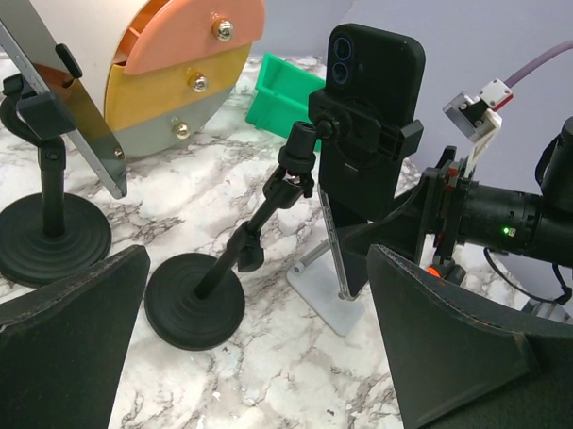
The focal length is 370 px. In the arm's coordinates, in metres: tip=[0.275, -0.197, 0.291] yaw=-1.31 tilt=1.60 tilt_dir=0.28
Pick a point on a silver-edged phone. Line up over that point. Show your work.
Silver-edged phone: pixel (3, 7)
Going straight down, the gripper lands at: (147, 412)
Error right in the image ≈ -0.146 m
Error up in the image ≈ 0.124 m
Image right, in the arm's axes = (cos(yaw), sin(yaw)) = (cos(-1.31), sin(-1.31)) = (0.258, -0.966)
Image up, in the arm's axes = (-sin(yaw), cos(yaw)) = (0.966, 0.258)
Move = error right × image right + error up × image up = -0.146 × (0.258, -0.966) + 0.124 × (0.966, 0.258) = (0.082, 0.173) m
Target = tip + move = (0.275, -0.197) + (0.082, 0.173) = (0.357, -0.024) m
Distance to move = √(0.082² + 0.173²) = 0.191 m
Lined up already (within 0.02 m)? 0.191 ≥ 0.02, so no
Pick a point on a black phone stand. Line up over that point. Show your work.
Black phone stand: pixel (51, 235)
Going straight down, the gripper lands at: (147, 412)
Error right in the image ≈ -0.134 m
Error up in the image ≈ 0.143 m
Image right, in the arm's axes = (cos(yaw), sin(yaw)) = (cos(-1.31), sin(-1.31)) = (0.258, -0.966)
Image up, in the arm's axes = (-sin(yaw), cos(yaw)) = (0.966, 0.258)
Move = error right × image right + error up × image up = -0.134 × (0.258, -0.966) + 0.143 × (0.966, 0.258) = (0.104, 0.166) m
Target = tip + move = (0.275, -0.197) + (0.104, 0.166) = (0.379, -0.031) m
Distance to move = √(0.104² + 0.166²) = 0.196 m
Lined up already (within 0.02 m)? 0.196 ≥ 0.02, so no
